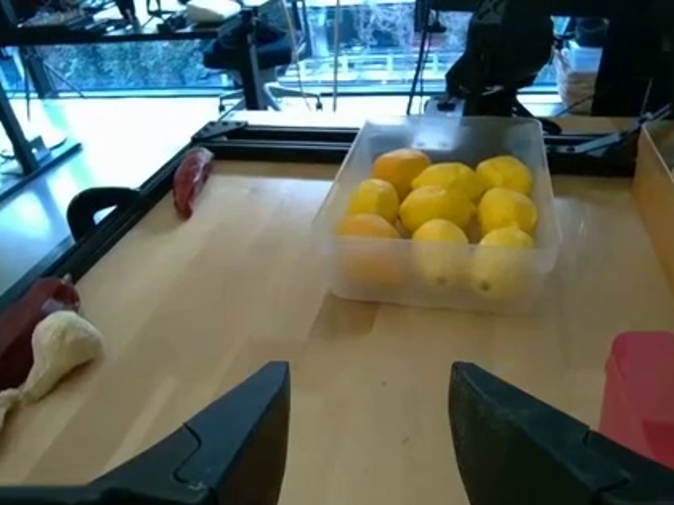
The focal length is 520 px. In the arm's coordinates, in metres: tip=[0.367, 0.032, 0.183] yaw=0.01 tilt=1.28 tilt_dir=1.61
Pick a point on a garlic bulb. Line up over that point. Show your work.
Garlic bulb: pixel (68, 343)
Where the gripper would land: below the picture
Error right in the picture: about -0.214 m
Error up in the picture: about 0.204 m
Picture right, in the arm's axes = (cos(yaw), sin(yaw)) = (cos(0.01), sin(0.01)) = (1.000, 0.010)
Picture up, in the arm's axes = (-sin(yaw), cos(yaw)) = (-0.010, 1.000)
Move = error right * picture right + error up * picture up = -0.214 * (1.000, 0.010) + 0.204 * (-0.010, 1.000) = (-0.216, 0.202) m
New position = tip + move = (0.367, 0.032) + (-0.216, 0.202) = (0.151, 0.234) m
Distance to move = sqrt((-0.216)^2 + 0.202^2) = 0.296 m
Lined up to begin with (within 0.02 m)? 0.296 >= 0.02, so no
